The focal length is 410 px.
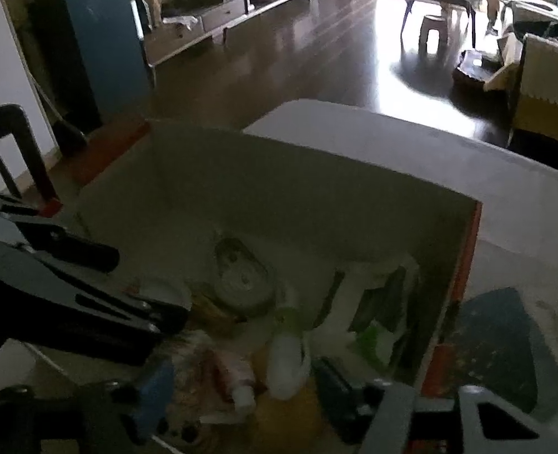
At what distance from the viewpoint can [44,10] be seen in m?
1.650

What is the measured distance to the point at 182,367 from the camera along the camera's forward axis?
10.36 inches

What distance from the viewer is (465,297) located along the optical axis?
0.322 m

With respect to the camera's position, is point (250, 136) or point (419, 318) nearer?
point (419, 318)

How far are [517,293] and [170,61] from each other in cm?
283.2

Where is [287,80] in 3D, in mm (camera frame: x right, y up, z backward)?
(63, 875, -2375)

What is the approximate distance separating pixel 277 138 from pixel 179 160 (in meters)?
0.179

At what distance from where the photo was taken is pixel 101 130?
205.2 cm

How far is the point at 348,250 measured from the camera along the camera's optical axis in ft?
1.081

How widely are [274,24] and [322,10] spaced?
656 mm

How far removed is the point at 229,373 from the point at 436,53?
3.130 meters

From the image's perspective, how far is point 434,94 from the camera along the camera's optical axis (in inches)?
88.91

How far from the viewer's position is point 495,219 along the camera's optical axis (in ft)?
1.266

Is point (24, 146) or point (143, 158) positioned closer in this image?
point (143, 158)

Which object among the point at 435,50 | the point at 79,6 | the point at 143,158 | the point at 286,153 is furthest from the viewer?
the point at 435,50

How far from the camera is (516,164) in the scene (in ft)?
1.482

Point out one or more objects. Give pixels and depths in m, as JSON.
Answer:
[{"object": "pale table", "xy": [549, 216], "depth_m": 0.387}]

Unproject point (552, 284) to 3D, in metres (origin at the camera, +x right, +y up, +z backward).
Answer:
(0.257, -0.046, -0.324)
